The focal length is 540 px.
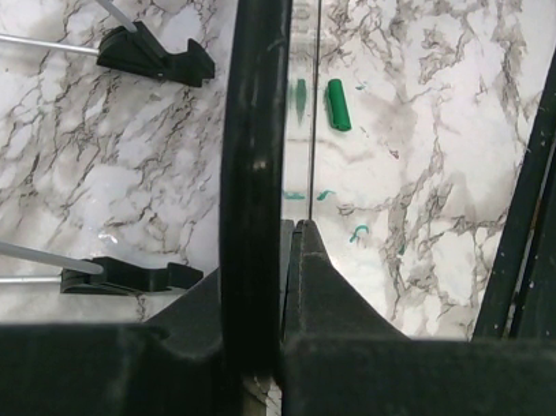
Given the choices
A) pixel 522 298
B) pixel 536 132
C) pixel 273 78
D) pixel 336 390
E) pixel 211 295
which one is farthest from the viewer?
pixel 536 132

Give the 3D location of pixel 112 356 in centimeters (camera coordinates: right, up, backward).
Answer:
(-1.0, -0.9, -3.5)

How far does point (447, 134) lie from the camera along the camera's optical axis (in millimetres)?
438

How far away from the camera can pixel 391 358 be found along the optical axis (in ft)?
0.11

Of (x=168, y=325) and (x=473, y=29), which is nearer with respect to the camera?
(x=168, y=325)

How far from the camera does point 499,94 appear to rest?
0.48 m

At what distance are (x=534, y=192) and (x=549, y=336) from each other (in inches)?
4.78

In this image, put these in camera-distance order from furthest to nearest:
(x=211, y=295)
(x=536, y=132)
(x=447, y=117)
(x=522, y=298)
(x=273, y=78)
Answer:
(x=536, y=132) > (x=447, y=117) > (x=522, y=298) > (x=211, y=295) > (x=273, y=78)

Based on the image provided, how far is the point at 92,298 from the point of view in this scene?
11.91 inches

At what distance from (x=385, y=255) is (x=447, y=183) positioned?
0.294 feet

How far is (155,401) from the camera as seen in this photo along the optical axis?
0.04m

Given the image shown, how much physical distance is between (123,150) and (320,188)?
0.442 ft

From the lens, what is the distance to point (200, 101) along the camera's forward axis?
36.8 centimetres

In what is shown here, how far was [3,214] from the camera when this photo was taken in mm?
302

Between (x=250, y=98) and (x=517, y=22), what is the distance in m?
0.55

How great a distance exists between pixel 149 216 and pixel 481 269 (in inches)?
9.69

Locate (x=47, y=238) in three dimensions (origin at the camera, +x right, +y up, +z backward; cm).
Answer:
(-12.9, -1.6, -30.6)

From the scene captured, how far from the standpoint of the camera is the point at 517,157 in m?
0.46

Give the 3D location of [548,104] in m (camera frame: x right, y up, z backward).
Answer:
(0.263, 0.100, -0.498)

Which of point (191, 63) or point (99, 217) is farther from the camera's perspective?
point (191, 63)

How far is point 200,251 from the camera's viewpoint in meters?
0.33

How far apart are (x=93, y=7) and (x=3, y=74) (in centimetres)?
7.8

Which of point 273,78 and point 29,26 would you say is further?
point 29,26
